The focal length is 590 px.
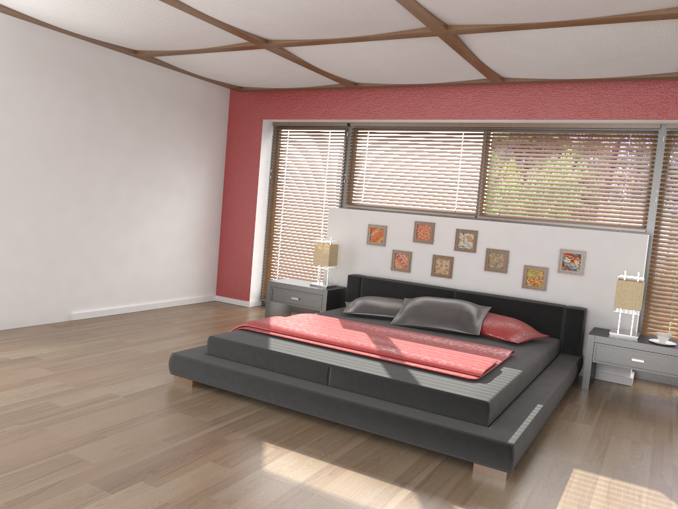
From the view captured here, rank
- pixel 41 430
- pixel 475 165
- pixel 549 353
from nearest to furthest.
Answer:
pixel 41 430, pixel 549 353, pixel 475 165

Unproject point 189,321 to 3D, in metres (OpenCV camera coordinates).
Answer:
(-1.44, 0.64, 5.64)

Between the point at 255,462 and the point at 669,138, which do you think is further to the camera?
the point at 669,138

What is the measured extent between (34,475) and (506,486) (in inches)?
80.4

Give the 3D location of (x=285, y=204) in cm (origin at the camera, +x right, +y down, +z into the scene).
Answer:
(-61, -56, 659)

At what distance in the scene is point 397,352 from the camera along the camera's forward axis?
11.7 feet

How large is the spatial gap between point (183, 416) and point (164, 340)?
174 centimetres

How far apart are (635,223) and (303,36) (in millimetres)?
3073

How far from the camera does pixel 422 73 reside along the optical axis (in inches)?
186

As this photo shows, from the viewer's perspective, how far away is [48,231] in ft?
16.3

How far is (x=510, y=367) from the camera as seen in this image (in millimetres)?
3641

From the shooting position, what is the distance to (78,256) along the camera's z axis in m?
5.24

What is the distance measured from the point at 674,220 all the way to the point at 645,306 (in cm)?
74

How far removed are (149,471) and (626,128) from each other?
14.6 ft

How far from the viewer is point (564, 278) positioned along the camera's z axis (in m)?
4.89

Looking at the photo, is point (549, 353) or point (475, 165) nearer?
point (549, 353)

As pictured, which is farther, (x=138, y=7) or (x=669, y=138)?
(x=669, y=138)

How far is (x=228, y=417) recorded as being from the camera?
10.6ft

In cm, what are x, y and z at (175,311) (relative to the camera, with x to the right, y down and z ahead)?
(-169, 58, 606)

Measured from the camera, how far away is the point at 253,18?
3680 millimetres

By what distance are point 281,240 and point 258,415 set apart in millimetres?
3511

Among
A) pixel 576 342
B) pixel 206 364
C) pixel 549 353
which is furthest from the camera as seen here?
pixel 576 342

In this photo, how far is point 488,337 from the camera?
4470mm
